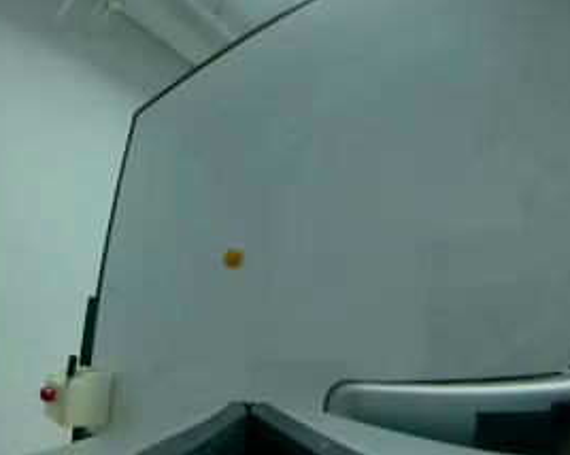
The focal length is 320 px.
Please tell me the depth of the point at <462, 137> as seen from the camera. I need it in millimetres. No need to be exact.
=> around 389 mm
Quick check: how far is the point at <124, 66> from the point at <309, 307>, in millimetres? No need to be exact.
=> around 2620 mm
Find out if the point at <86, 222> is farther than 1200 mm from the camera
=> yes
what is distance of the point at <309, 307> to the camera
I need it in millimetres. No need to be exact.
=> around 428 mm
